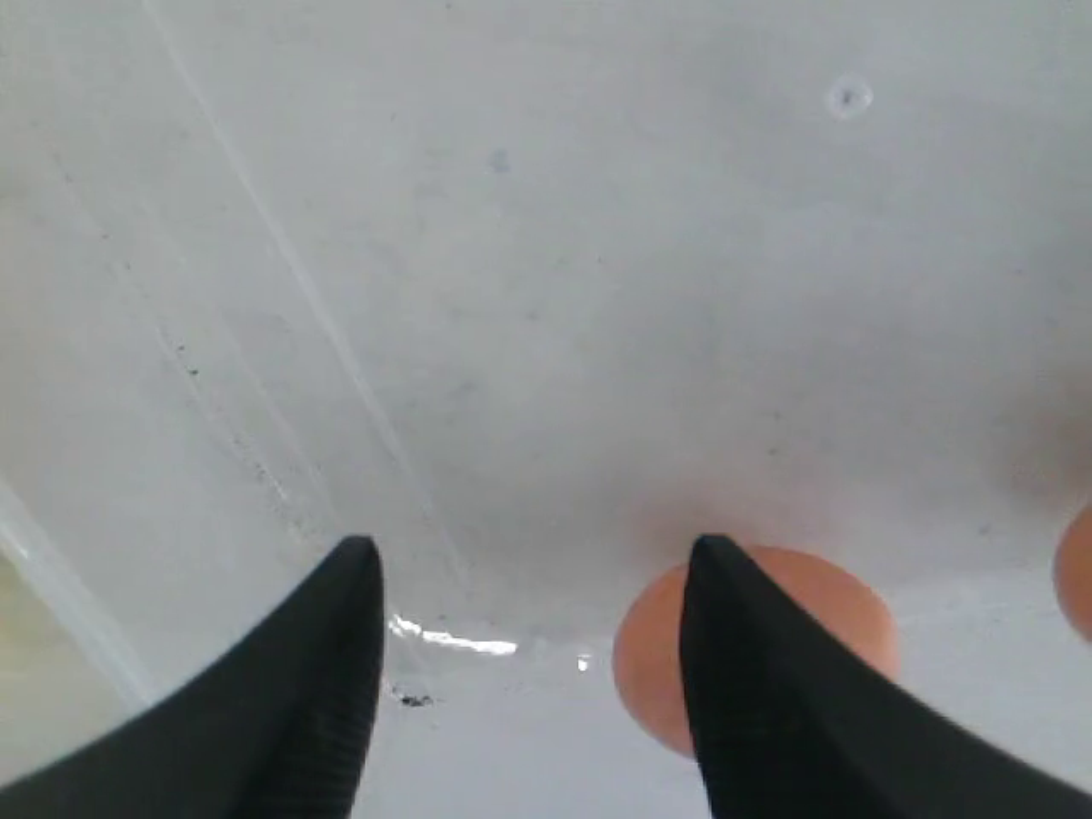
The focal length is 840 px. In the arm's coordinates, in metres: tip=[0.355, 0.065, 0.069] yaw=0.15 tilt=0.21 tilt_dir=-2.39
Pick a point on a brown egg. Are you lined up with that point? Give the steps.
Brown egg: at (638, 649)
Going straight down, the gripper lands at: (595, 373)
Offset right in the image ~ 0.016 m
Offset up in the image ~ -0.049 m
Image right, in the arm's axes = (cos(yaw), sin(yaw)) = (cos(0.15), sin(0.15)) = (0.989, 0.149)
Image up, in the arm's axes = (-sin(yaw), cos(yaw)) = (-0.149, 0.989)
Move = offset right * image right + offset up * image up = 0.016 * (0.989, 0.149) + (-0.049) * (-0.149, 0.989) = (0.023, -0.046) m
Goal = tip + move = (0.355, 0.065) + (0.023, -0.046) = (0.378, 0.019) m
Distance to move = sqrt(0.023**2 + (-0.046)**2) = 0.051 m
Lined up (within 0.02 m)? 0.051 >= 0.02, so no
